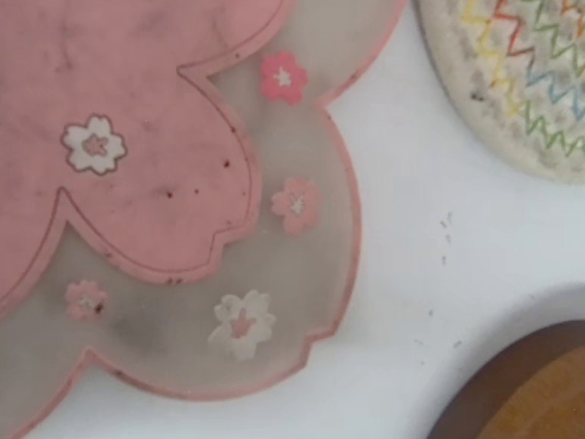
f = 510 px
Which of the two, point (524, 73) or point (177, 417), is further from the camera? point (524, 73)
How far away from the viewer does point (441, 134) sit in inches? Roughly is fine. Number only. 5
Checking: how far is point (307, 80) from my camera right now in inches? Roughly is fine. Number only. 4
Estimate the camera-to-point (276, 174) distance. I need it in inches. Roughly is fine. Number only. 4
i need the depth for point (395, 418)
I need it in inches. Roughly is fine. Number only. 5
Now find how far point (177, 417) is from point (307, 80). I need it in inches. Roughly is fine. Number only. 3
